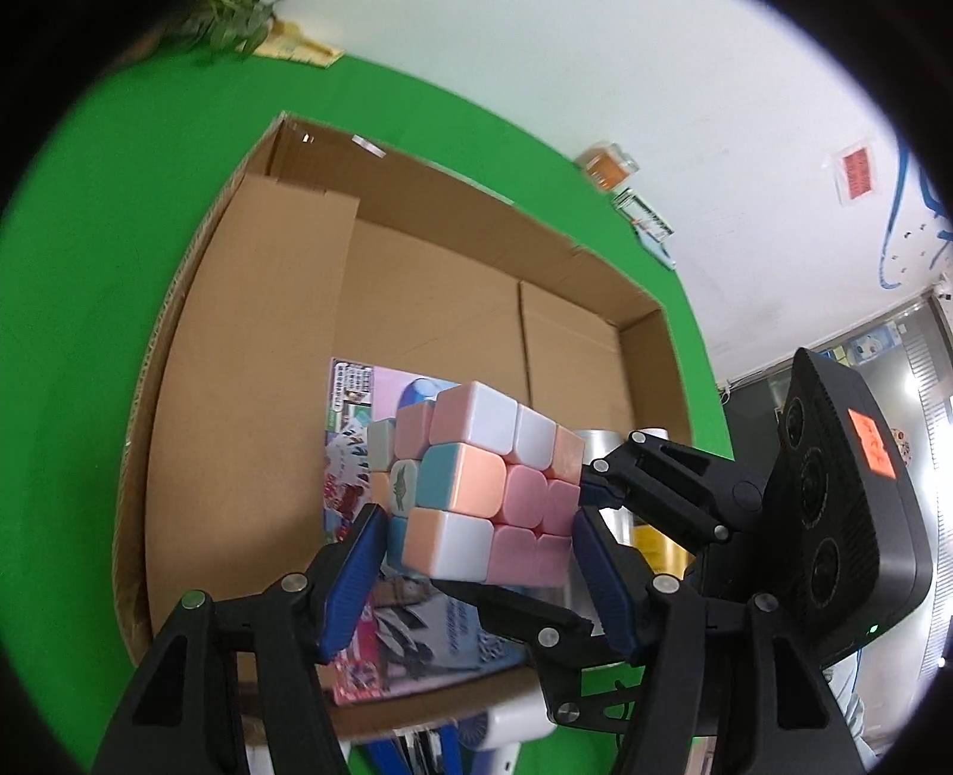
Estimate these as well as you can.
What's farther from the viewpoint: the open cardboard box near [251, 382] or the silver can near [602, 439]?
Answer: The silver can lies farther out.
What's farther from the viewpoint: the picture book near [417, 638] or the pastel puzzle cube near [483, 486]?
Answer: The picture book lies farther out.
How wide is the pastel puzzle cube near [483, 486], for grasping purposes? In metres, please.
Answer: 0.025 metres, roughly.
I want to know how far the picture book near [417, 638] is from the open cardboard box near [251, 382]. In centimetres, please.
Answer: 14.8 centimetres or so.
